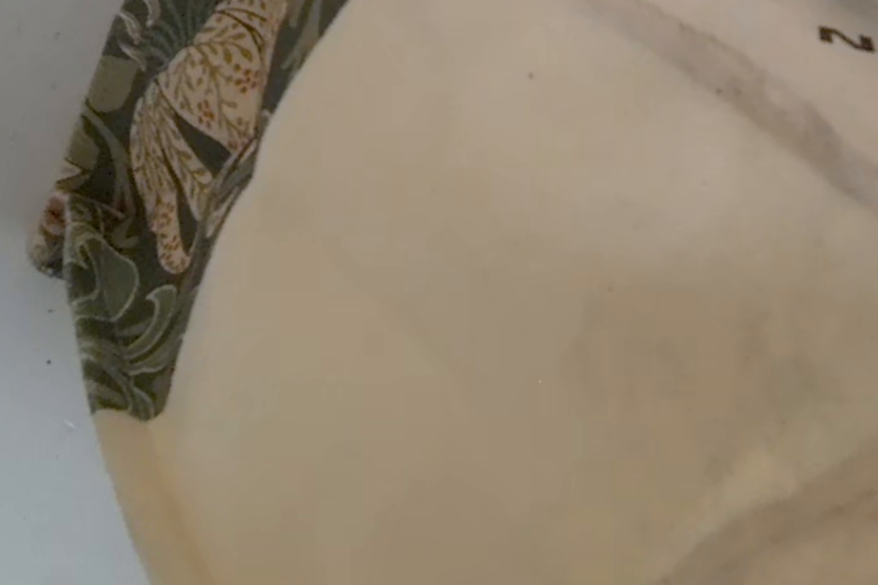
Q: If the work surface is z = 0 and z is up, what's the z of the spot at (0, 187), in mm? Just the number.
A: 0
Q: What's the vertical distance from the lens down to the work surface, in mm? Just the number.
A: 253
